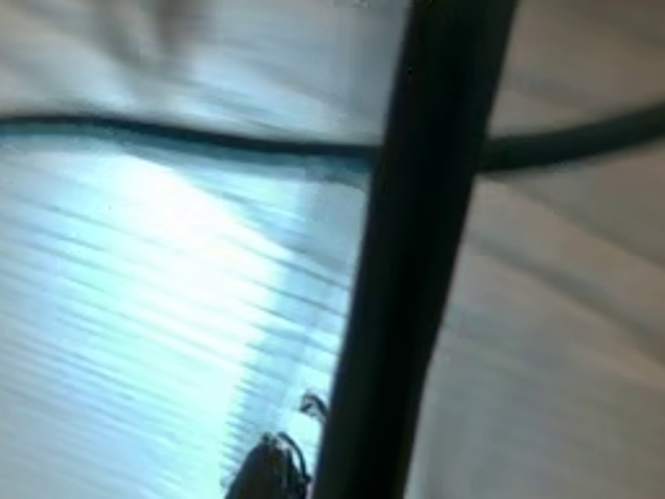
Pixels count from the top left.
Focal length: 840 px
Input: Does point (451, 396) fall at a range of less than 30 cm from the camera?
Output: Yes.
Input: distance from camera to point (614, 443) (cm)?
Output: ~19.3 cm.
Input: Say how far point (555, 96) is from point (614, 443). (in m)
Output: ~0.083 m.
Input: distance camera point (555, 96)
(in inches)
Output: ~6.2 in.
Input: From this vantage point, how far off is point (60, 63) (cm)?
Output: ~16.9 cm.
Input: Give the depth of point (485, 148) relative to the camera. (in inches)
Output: ~6.4 in.
